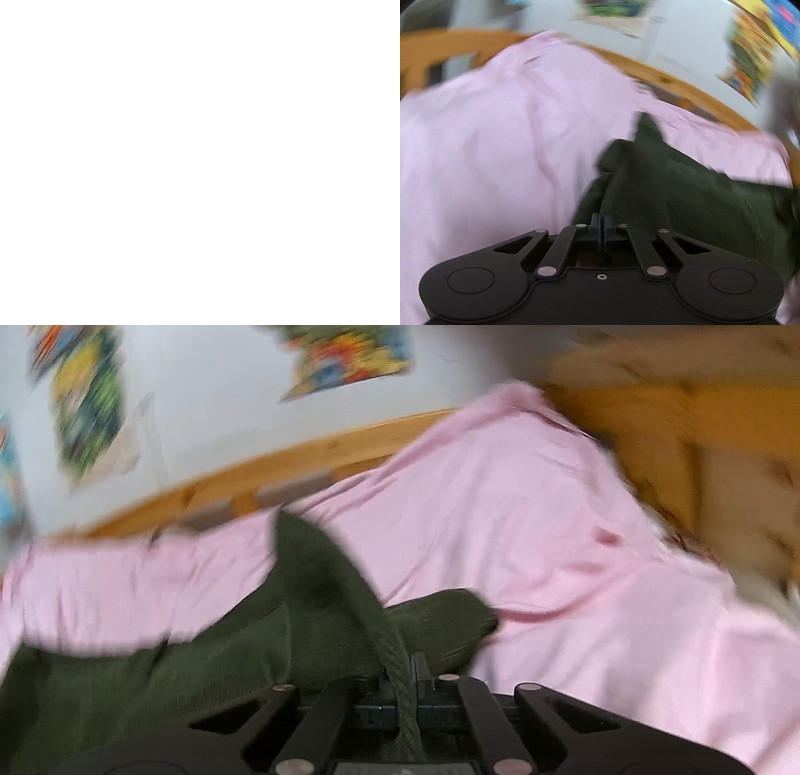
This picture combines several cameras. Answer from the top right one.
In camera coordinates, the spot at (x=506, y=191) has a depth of 17.7cm.
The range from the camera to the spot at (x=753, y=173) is 49.3cm.
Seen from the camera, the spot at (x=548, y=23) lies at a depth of 55.7cm.
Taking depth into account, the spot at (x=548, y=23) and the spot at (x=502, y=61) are 43.9cm apart.
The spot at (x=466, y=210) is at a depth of 13.5cm.
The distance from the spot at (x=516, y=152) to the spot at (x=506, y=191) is 5.6cm.
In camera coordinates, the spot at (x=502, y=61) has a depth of 31.0cm.
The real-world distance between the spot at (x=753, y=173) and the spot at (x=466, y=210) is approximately 74.1cm.
